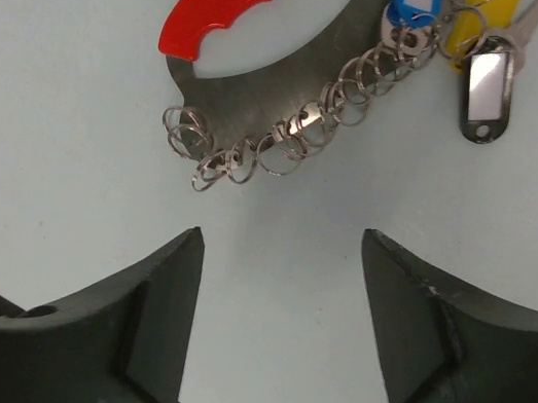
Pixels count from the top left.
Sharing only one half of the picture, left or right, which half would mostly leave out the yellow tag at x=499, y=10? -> left
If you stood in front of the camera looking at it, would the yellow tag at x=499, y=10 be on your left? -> yes
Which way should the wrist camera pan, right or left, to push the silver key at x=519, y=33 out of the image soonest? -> left
